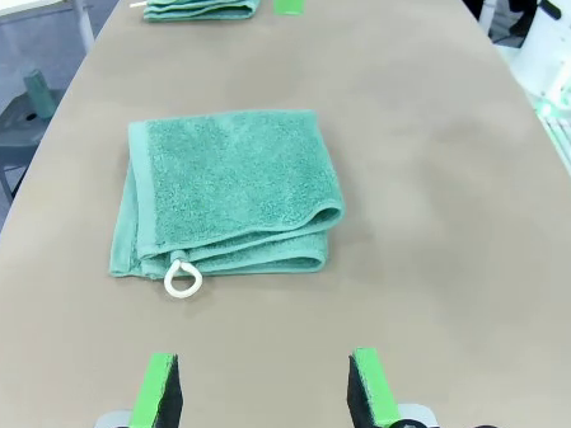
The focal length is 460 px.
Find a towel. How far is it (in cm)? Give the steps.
Position in the image: (233, 193)
Edges: (123, 198), (339, 188)
Apparent size = sqrt((339 - 123)^2 + (198 - 188)^2) = 216 px
Actual size ≈ 19.9 cm
Depth = focal length * actual size / apparent size = 460 * 19.9 / 216 = 42.4 cm
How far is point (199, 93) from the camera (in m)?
0.514
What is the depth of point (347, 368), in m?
0.324
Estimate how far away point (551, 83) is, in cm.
69.6
